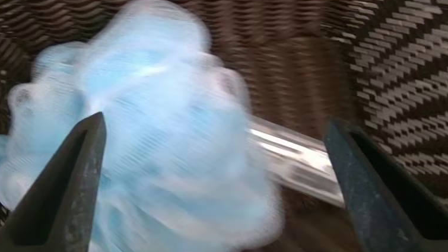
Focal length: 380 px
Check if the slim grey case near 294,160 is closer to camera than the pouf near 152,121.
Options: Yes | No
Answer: No
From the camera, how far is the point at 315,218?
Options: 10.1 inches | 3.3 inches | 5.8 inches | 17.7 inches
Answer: 10.1 inches
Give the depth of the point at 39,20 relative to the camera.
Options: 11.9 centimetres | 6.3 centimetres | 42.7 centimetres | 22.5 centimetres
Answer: 22.5 centimetres
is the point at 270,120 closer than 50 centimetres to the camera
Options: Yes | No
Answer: Yes
